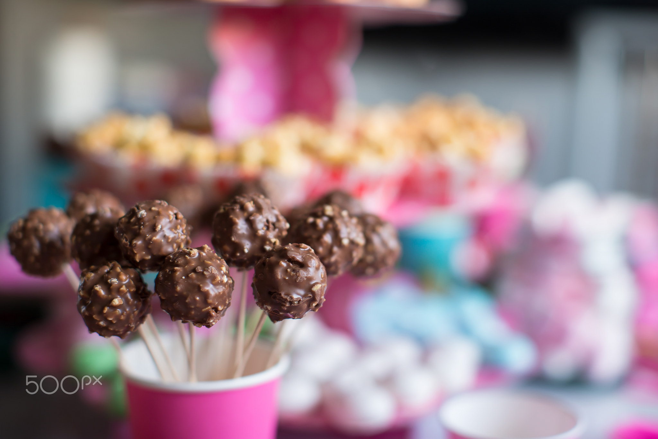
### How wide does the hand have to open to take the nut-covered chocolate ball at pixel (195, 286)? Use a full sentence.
The breadth of the nut-covered chocolate ball at pixel (195, 286) is about 1.4 inches.

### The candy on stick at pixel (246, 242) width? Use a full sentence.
To grasp the candy on stick at pixel (246, 242), the gripper must open about 1.2 inches.

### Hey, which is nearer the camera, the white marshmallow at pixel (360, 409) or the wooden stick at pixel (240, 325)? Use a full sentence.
Out of the white marshmallow at pixel (360, 409) and the wooden stick at pixel (240, 325), closest to the camera is the wooden stick.

